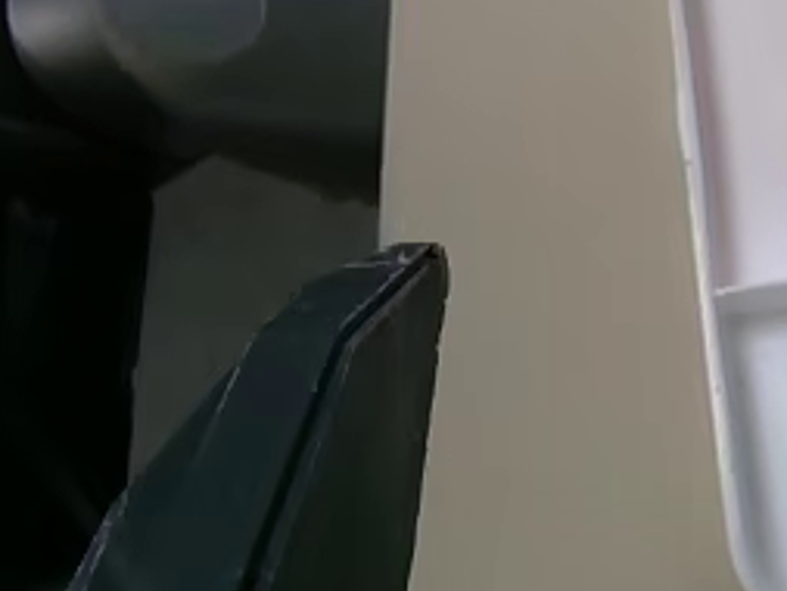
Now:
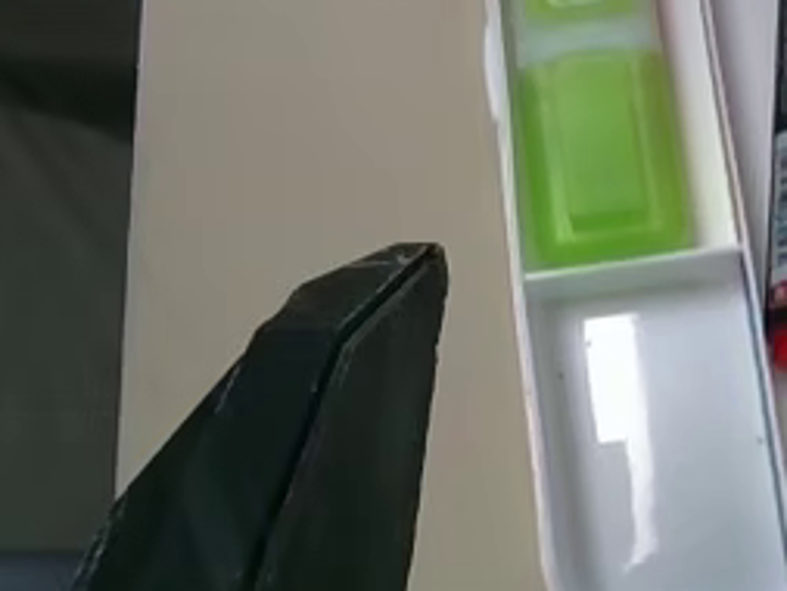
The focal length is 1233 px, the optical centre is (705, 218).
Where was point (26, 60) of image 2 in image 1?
[257, 125]
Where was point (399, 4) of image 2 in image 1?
[603, 65]
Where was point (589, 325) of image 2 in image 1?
[769, 334]
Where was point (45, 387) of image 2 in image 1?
hidden
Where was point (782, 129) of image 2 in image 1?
out of view
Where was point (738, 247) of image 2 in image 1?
out of view
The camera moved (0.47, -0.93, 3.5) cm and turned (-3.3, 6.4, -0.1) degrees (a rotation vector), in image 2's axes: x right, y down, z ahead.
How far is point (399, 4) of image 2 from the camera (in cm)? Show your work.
In image 1: (603, 65)
Lens distortion: small
Without the rotation = (603, 65) rotated by (3.3, -6.4, 0.1) degrees = (461, -11)
Parallax in x = 461 − 399 = 62 px
Pixels from centre = 461 − 705 = -244 px
Depth = (focal length × move right − pixels from centre × move ahead) / parallax = (1233 × 0.47 − (-244) × 3.5) / 62 = (579.51 − (-854)) / 62 = 1433.51 / 62 = 23.1 cm
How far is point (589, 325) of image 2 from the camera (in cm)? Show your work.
In image 1: (769, 334)
Lens distortion: small
Without the rotation = (769, 334) rotated by (3.3, -6.4, 0.1) degrees = (631, 263)
Parallax in y = 263 − 325 = -62 px
Pixels from centre = 263 − 218 = 45 px
Depth = (focal length × move down − pixels from centre × move ahead) / parallax = (1233 × (-0.93) − 45 × 3.5) / (-62) = (-1146.69 − 157.5) / (-62) = -1304.19 / (-62) = 21.0 cm
